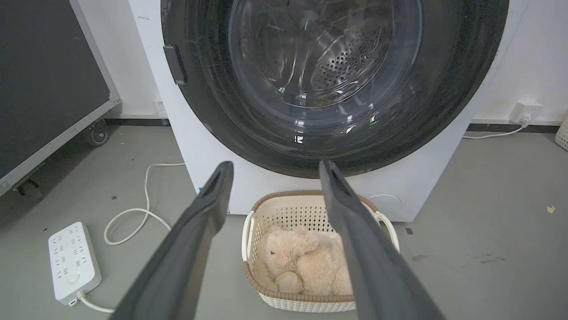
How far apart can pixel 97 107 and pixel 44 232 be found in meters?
0.55

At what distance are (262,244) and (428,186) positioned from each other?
417mm

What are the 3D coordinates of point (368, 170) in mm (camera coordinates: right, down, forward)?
(172, 32, 434)

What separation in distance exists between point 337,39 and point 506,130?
1.14 meters

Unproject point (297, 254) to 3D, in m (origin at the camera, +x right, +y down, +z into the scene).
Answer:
(0.033, 0.212, 0.458)

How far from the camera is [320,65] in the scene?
0.41 metres

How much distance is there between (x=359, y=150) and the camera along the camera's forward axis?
41.6 cm

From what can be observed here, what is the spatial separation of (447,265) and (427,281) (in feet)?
0.26

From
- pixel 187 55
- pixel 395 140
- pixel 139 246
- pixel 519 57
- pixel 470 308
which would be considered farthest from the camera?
pixel 519 57

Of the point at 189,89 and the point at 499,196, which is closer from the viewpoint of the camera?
the point at 189,89

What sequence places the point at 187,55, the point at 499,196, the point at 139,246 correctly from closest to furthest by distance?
the point at 187,55 < the point at 139,246 < the point at 499,196

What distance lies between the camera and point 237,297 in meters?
0.50

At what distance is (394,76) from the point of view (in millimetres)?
387

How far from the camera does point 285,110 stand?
45.9 cm

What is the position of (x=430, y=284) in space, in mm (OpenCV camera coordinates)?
(360, 315, 511)

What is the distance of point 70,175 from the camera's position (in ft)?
2.87

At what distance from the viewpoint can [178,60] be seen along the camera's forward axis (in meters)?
0.34

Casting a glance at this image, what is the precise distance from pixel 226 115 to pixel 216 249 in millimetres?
389

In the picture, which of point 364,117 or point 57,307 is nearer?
point 364,117

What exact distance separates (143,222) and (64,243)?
0.21 metres

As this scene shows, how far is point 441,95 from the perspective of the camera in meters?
0.34

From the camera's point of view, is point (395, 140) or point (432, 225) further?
point (432, 225)

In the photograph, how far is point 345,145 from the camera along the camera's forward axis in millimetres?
418
